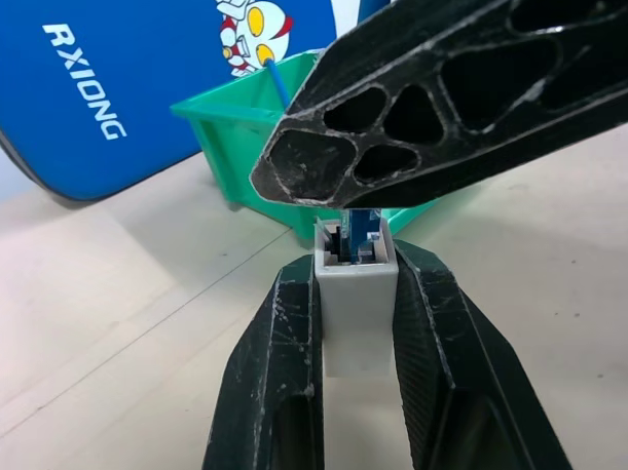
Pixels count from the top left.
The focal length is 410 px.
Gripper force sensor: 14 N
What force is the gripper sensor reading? The gripper force sensor reads 14 N.
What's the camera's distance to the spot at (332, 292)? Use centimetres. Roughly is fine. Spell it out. Eight centimetres.
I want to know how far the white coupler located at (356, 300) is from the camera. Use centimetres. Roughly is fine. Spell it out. Eight centimetres.
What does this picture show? A black gripper holds a small white rectangular part with a blue piece inside it above a pale surface, with a green container and a blue item bearing a cartoon character behind.
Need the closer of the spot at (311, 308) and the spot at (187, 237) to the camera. The spot at (311, 308).
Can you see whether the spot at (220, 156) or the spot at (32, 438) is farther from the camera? The spot at (220, 156).
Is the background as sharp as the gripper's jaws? No, the background looks a little softer than the jaws.
